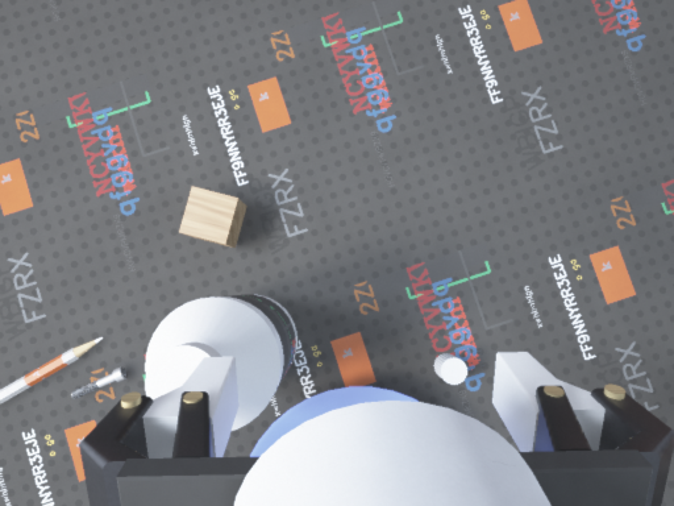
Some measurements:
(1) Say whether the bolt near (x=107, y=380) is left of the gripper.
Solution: Yes.
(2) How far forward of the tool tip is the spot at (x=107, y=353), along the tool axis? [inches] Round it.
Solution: Approximately 7 inches.
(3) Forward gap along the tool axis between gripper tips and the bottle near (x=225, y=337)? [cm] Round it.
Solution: Approximately 7 centimeters.
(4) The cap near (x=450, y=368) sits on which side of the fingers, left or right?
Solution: Right.
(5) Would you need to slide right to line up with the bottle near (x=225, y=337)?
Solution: No.
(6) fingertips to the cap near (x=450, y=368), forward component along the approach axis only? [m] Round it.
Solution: Approximately 0.16 meters.
